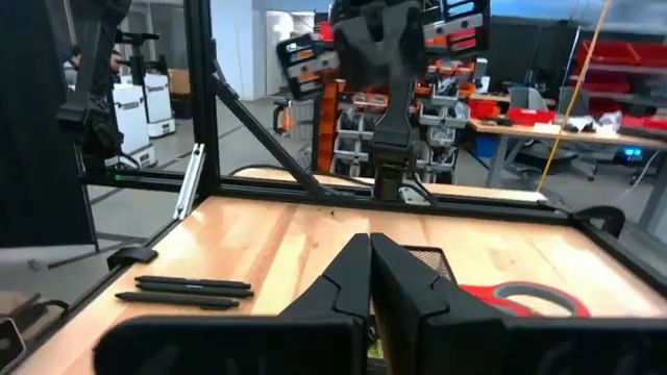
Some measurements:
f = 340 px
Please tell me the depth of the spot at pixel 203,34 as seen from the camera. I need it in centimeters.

Depth: 56.7 cm.

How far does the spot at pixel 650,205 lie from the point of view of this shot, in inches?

That's 97.2 in.

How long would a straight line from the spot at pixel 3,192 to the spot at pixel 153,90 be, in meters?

approx 2.065 m

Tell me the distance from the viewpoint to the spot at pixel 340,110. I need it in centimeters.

The spot at pixel 340,110 sits about 230.5 cm away.

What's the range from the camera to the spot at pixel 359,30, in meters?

0.255 m.

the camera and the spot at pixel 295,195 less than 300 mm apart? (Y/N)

N

